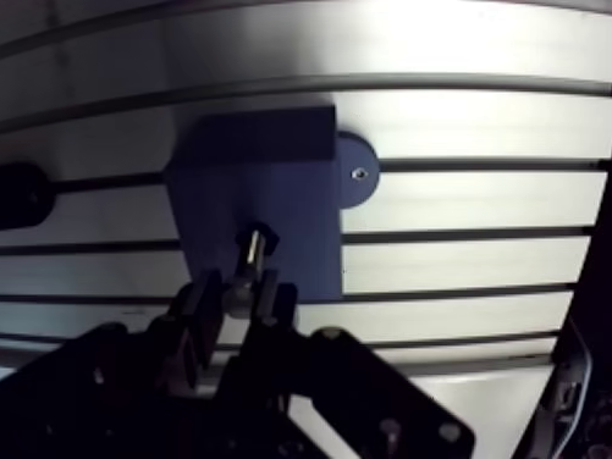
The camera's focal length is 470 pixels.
**Question:** How far from the surface at (x=384, y=300) is the surface at (x=324, y=133)? [centimeters]
**Answer:** about 15.1 cm

**Question:** Measure the surface at (x=246, y=20) to the surface at (x=539, y=53), straight line. [centimeters]
**Answer:** about 15.7 cm

**Question:** What is the depth value of the surface at (x=461, y=413)? [centimeters]
**Answer:** about 37.5 cm

**Question:** Could you estimate how far the surface at (x=324, y=133) is from the camera? [centimeters]
**Answer:** about 21.4 cm

